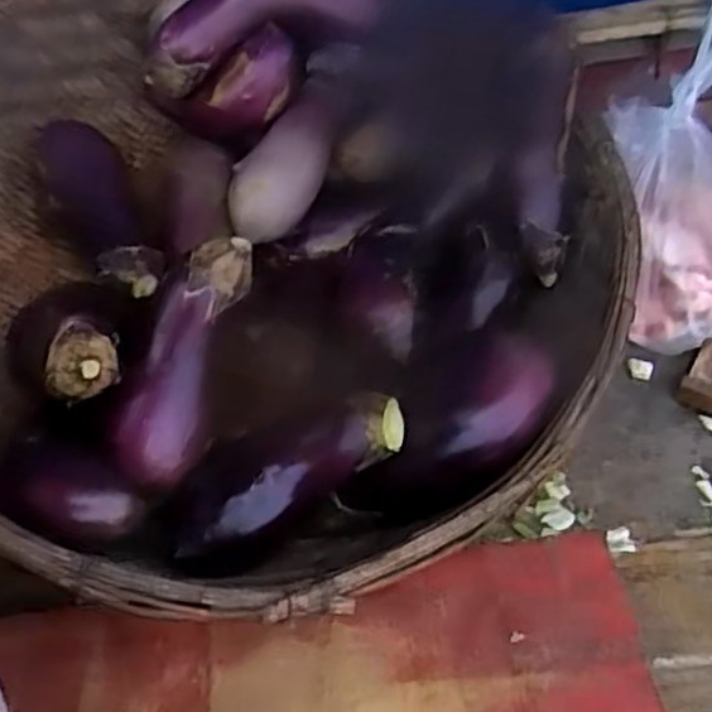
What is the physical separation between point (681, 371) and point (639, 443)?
76mm

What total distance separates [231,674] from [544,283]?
0.33m

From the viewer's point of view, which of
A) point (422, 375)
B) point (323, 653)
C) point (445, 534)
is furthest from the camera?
point (422, 375)

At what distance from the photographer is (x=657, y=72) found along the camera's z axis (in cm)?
82.4

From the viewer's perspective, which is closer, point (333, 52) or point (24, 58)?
point (333, 52)

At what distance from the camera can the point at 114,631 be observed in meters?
0.47

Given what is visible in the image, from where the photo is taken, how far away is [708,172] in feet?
1.97

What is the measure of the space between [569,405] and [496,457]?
0.05 meters

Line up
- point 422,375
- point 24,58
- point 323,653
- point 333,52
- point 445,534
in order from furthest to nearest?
point 24,58
point 333,52
point 422,375
point 323,653
point 445,534

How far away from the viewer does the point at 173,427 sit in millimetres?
477

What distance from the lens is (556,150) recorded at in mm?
598

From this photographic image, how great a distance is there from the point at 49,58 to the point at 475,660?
534 millimetres

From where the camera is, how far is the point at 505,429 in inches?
18.57

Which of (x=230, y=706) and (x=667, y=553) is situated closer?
(x=230, y=706)

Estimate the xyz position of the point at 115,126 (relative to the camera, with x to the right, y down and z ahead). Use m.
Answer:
(-0.203, -0.194, 0.707)

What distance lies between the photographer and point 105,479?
0.44 meters

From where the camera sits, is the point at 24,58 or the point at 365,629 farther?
the point at 24,58

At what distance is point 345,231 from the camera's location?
61.1 centimetres

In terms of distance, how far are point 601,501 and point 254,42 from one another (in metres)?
0.39

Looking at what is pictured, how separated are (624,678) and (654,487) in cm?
16.1

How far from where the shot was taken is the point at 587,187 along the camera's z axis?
621mm

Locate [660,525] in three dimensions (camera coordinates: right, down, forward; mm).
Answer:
(198, 110, 560)

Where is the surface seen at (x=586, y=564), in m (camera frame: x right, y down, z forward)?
(0.133, 0.120, 0.496)
